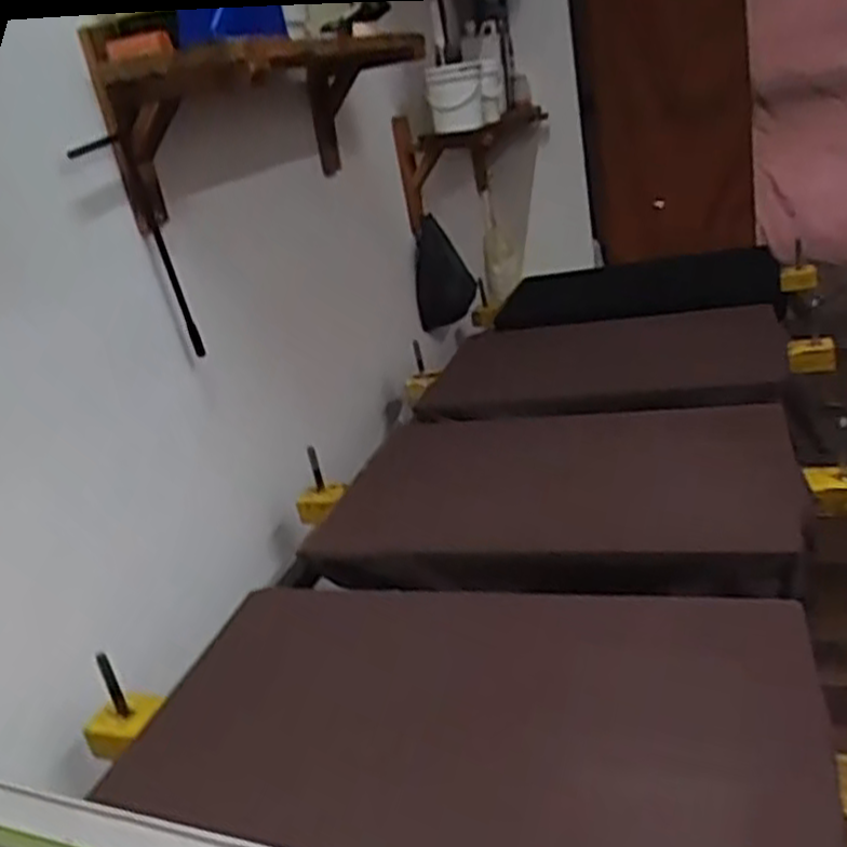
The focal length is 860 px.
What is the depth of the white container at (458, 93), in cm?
176.6
